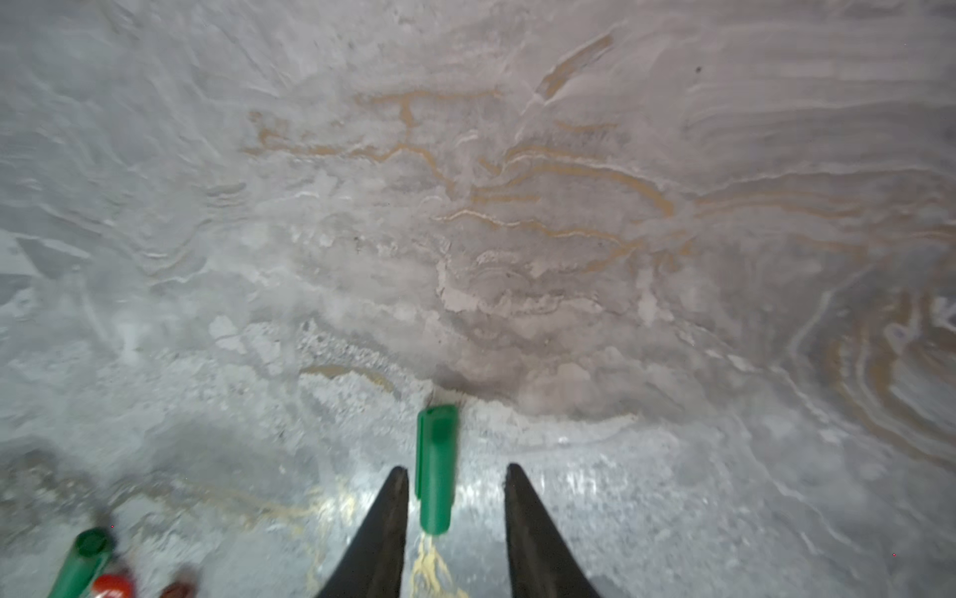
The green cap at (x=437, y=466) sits 1.9 cm from the gripper's fingertips.
